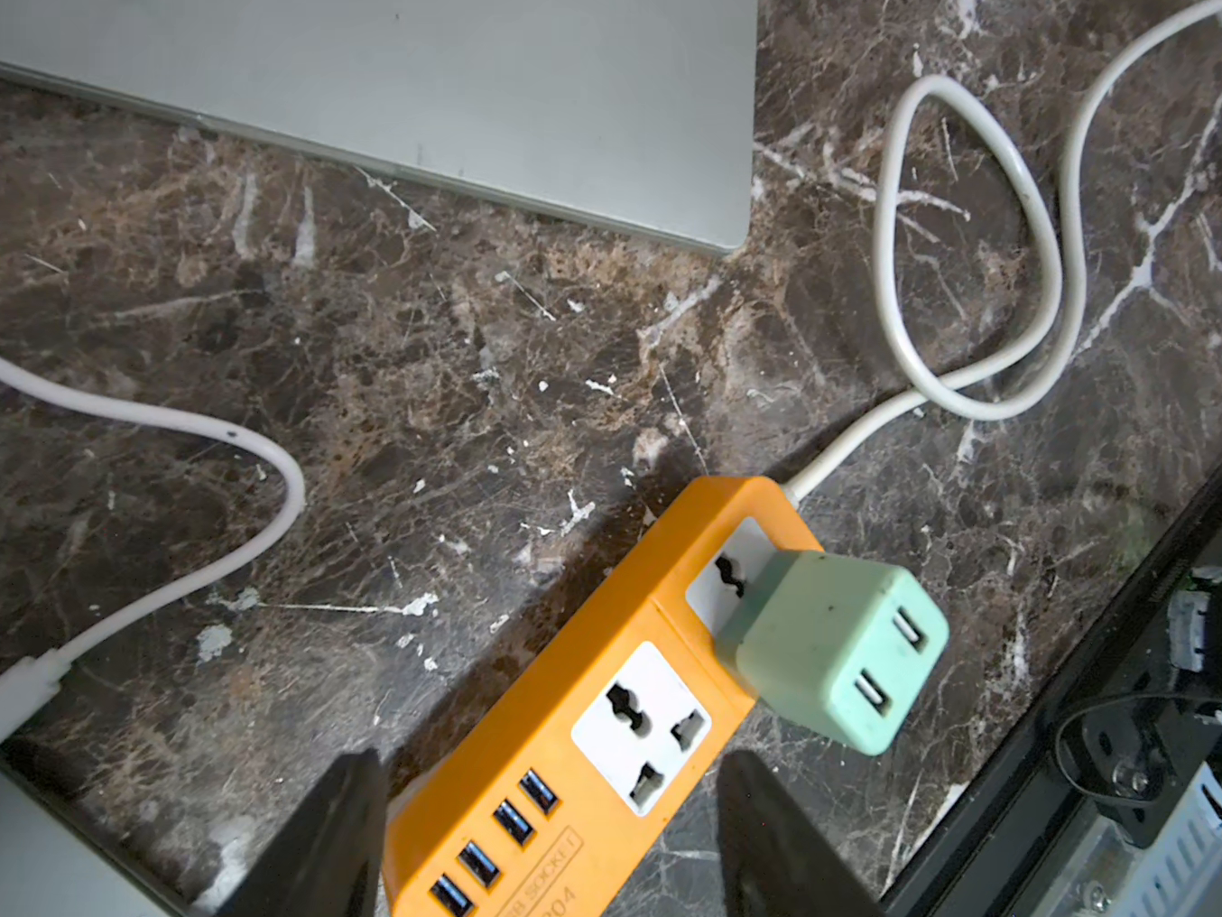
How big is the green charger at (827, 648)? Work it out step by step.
Actual size ≈ 4.4 cm
Edge pixels: (788, 718), (876, 562)
Size in the image = √((876 - 788)² + (718 - 562)²) = 179 px
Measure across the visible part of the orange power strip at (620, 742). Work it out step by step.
Actual size ≈ 5.8 cm
Edge pixels: (524, 671), (689, 793)
Size in the image = √((689 - 524)² + (793 - 671)²) = 205 px
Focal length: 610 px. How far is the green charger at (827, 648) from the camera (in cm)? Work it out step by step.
Distance from the camera = focal length × actual size / size in the image = 610 × 4.4 / 179 = 15.0 cm
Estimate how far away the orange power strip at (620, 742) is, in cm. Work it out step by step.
Distance from the camera = focal length × actual size / size in the image = 610 × 5.8 / 205 = 17.3 cm
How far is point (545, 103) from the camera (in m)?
0.197
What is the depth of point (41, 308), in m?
0.160
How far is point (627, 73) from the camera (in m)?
0.209
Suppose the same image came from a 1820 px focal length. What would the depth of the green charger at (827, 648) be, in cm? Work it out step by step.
Distance from the camera = focal length × actual size / size in the image = 1820 × 4.4 / 179 = 44.7 cm
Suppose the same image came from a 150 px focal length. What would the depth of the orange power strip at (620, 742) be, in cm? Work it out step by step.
Distance from the camera = focal length × actual size / size in the image = 150 × 5.8 / 205 = 4.2 cm
